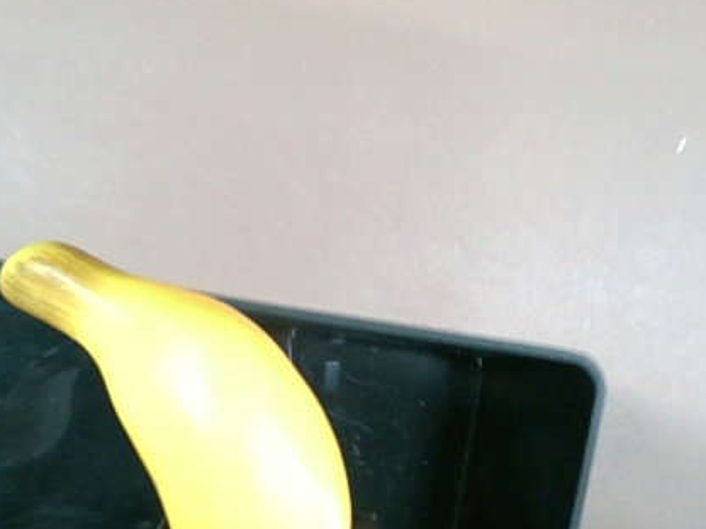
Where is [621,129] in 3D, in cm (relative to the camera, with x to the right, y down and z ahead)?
(13.0, -6.5, 33.4)

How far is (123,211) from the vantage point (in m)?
0.305

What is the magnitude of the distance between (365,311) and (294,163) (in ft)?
0.254

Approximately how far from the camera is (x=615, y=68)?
1.097 ft

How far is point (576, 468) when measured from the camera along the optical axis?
0.242 m

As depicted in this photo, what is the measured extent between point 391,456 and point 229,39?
21.1 centimetres

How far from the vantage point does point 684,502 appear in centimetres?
33.1

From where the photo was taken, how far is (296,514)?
12.3cm

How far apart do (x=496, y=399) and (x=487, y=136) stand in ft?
0.410

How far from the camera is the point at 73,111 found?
11.97 inches

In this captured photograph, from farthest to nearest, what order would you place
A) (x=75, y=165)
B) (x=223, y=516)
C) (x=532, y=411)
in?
1. (x=75, y=165)
2. (x=532, y=411)
3. (x=223, y=516)

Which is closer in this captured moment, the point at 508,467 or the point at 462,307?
the point at 508,467

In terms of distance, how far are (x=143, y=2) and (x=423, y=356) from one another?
211 mm

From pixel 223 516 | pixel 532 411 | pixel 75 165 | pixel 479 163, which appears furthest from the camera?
pixel 479 163

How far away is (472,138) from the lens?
12.79 inches

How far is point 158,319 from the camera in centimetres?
12.9

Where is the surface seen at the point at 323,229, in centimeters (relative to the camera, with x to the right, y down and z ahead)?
(-1.4, -1.6, 31.5)

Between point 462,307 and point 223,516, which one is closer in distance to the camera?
point 223,516

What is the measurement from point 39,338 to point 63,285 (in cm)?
18.7

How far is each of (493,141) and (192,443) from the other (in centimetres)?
24.4

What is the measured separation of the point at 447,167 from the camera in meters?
0.323

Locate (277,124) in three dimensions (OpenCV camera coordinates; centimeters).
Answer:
(-3.6, -6.5, 31.4)
